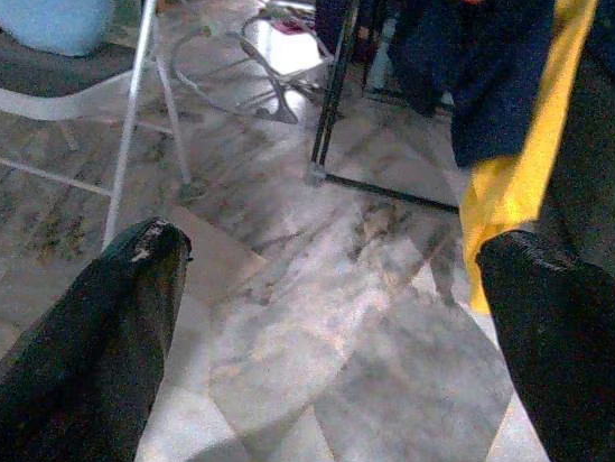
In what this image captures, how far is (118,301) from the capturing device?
0.065 metres

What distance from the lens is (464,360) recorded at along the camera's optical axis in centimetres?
88.6

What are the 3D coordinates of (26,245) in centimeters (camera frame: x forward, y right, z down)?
(96.3, -60.4, 3.0)

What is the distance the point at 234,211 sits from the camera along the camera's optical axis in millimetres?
1132

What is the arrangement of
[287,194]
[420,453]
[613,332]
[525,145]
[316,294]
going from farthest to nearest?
1. [287,194]
2. [316,294]
3. [420,453]
4. [525,145]
5. [613,332]

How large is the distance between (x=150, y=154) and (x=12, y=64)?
472mm

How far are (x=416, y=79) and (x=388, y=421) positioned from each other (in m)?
0.577

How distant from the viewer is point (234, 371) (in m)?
0.809

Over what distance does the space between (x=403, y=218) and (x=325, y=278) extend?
321 millimetres

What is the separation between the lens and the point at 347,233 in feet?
3.674

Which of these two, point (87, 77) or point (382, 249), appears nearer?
point (87, 77)

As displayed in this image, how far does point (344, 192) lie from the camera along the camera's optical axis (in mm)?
1251

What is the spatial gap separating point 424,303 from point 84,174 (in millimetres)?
898

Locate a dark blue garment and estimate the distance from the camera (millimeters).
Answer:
(478, 62), 653 millimeters

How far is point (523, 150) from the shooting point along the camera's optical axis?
0.611 m

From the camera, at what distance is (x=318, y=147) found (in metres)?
1.202

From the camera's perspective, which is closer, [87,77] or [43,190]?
[87,77]

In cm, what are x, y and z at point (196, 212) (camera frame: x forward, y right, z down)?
(111.0, -27.1, -4.4)
